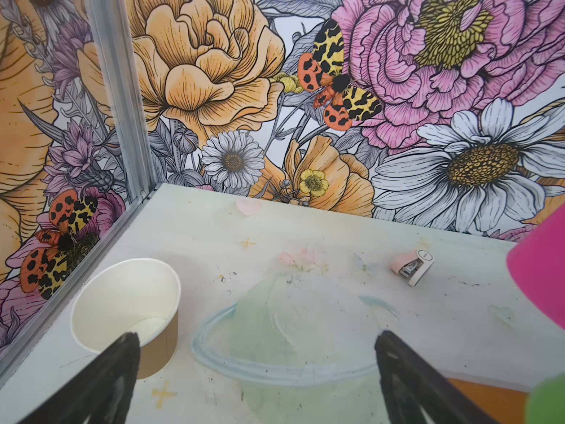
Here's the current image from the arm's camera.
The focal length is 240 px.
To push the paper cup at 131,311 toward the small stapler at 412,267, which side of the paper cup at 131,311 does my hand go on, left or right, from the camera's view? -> Left.
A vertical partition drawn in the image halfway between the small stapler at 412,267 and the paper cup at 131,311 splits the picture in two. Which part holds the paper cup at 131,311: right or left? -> Left.
